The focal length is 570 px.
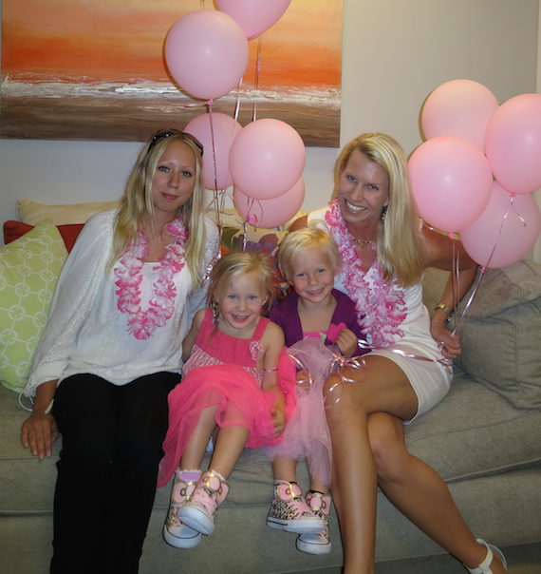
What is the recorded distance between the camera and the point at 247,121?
2.75 m

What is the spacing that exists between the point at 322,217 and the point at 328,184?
0.83 m

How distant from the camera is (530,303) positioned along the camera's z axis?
194cm

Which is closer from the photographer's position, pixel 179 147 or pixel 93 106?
pixel 179 147

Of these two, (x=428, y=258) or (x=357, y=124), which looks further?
(x=357, y=124)

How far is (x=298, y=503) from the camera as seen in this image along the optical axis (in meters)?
1.58

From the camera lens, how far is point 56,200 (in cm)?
269

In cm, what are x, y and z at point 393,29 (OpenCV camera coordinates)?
(61, -128, 285)

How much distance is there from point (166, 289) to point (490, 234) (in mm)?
1099

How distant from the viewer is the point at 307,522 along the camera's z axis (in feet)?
5.06

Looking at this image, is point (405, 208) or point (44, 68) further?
point (44, 68)

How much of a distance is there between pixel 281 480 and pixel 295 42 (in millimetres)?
2027

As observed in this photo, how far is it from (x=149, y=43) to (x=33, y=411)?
1741mm

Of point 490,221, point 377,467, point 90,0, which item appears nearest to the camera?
point 377,467

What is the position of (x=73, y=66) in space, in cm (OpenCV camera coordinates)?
(-88, -99, 256)

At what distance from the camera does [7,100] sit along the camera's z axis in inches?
100

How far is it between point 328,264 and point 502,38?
1885mm

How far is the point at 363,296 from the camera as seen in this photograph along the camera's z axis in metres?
2.00

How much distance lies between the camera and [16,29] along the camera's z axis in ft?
8.23

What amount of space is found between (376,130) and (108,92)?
1.32 metres

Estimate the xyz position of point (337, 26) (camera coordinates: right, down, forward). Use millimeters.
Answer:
(320, -1247, 2734)

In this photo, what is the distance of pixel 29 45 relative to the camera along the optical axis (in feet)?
8.29

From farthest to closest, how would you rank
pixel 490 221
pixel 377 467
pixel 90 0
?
pixel 90 0
pixel 490 221
pixel 377 467
